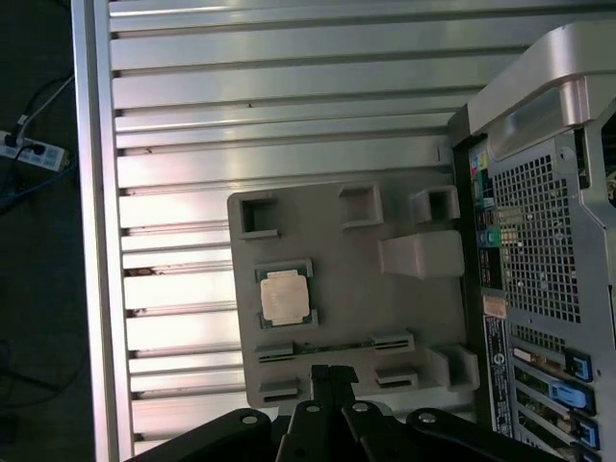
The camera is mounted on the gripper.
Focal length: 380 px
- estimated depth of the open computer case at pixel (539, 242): 0.271 m
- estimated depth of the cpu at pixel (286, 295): 0.353 m
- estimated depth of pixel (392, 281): 0.371 m
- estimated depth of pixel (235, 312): 0.370 m
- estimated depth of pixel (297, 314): 0.353 m
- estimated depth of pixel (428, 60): 0.386 m
